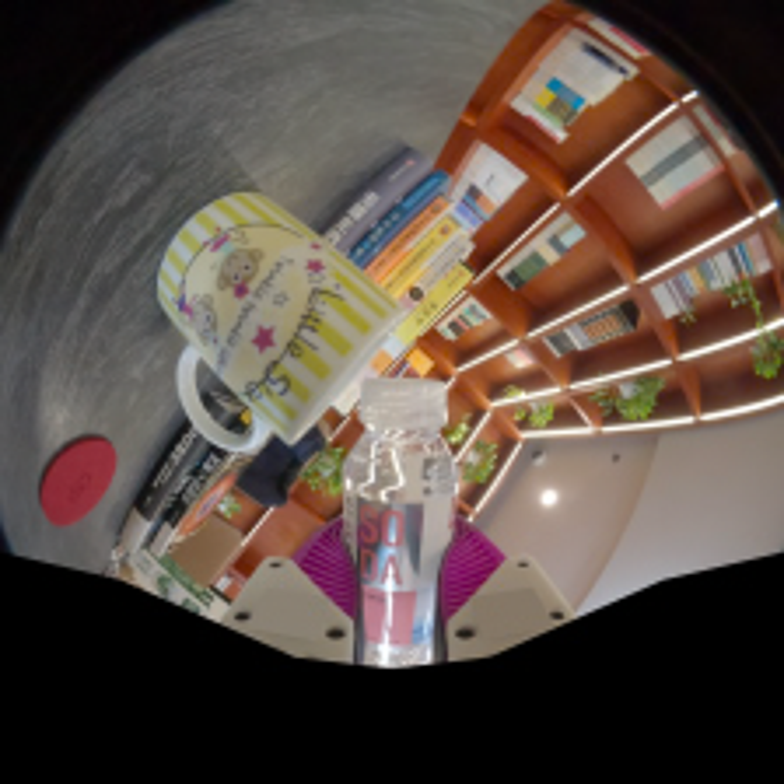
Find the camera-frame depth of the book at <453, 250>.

I'd estimate 27.1 cm.

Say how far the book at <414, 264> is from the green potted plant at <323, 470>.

Estimated: 199.1 cm.

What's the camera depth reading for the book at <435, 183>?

20.2 cm from the camera.

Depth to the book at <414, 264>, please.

It's about 25.4 cm away.

